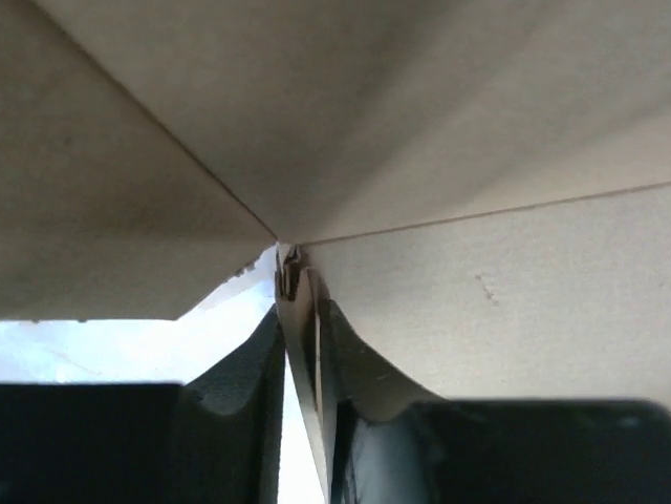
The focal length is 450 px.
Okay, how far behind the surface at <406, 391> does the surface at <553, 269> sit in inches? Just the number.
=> 3.2
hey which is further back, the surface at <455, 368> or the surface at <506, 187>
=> surface at <455, 368>
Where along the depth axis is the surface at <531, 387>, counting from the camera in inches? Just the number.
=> 7.6
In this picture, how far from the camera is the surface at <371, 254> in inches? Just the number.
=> 6.3
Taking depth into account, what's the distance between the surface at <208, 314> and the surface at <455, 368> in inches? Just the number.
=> 3.9
